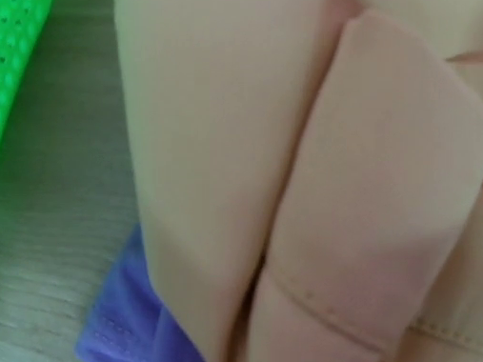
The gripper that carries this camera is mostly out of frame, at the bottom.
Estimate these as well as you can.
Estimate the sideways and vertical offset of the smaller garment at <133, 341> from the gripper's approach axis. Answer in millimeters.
left: 54, then down: 21
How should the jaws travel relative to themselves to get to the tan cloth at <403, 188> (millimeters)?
right: 17, then up: 50, then back: 1
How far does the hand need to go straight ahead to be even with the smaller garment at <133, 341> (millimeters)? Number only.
16
